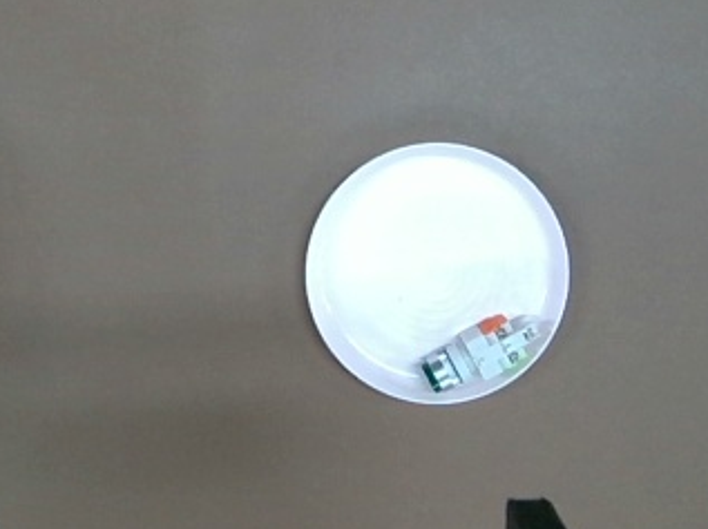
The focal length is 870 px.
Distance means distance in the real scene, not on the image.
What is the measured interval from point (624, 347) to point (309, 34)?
32.0 cm

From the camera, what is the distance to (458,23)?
614 mm

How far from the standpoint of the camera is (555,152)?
0.62 meters

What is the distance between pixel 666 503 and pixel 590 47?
334mm

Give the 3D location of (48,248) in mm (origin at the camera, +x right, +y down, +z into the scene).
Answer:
(-226, -12, 627)

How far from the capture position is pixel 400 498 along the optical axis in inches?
25.50

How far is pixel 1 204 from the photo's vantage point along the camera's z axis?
624 millimetres

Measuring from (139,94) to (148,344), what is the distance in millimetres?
184

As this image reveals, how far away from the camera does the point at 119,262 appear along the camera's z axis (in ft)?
2.06

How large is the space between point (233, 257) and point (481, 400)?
0.21 meters

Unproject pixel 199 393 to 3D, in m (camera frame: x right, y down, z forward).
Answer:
(-0.114, 0.095, 0.639)

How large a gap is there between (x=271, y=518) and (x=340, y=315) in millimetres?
160

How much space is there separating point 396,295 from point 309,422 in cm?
11.4

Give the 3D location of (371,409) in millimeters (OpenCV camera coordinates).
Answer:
(12, 105, 641)

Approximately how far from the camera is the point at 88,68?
2.017ft

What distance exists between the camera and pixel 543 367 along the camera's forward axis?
2.097ft

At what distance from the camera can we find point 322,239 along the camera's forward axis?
62.0 cm

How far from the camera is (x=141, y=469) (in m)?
0.64
